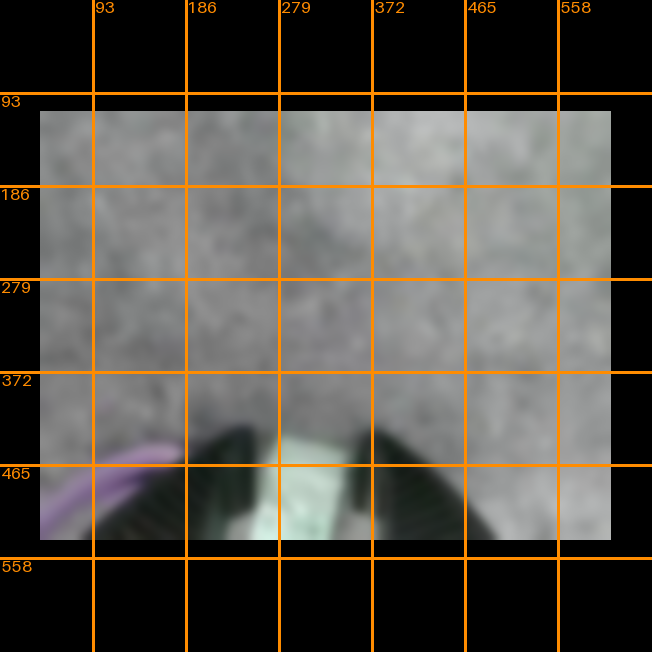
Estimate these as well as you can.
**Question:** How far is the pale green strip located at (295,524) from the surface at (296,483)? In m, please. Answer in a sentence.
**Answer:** The pale green strip located at (295,524) and the surface at (296,483) sit about 0.008 m from each other.

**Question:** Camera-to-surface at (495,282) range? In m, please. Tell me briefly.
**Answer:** The scene depth at the surface at (495,282) is 0.111 m.

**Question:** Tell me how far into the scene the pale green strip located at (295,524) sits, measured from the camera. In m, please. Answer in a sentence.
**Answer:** By my estimate, the pale green strip located at (295,524) is 0.112 m from the camera.

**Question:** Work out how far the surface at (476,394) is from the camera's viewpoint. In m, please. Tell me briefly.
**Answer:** The scene depth at the surface at (476,394) is 0.116 m.

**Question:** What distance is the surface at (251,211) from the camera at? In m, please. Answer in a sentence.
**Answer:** The range from the camera to the surface at (251,211) is 0.111 m.

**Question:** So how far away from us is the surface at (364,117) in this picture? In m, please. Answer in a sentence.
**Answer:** By my estimate, the surface at (364,117) is 0.106 m from the camera.

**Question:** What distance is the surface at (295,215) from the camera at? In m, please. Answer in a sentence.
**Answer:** By my estimate, the surface at (295,215) is 0.111 m from the camera.

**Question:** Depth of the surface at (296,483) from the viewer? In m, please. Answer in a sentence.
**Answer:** The z-distance from the camera to the surface at (296,483) is 0.112 m.

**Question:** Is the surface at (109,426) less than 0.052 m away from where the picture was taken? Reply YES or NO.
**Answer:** NO

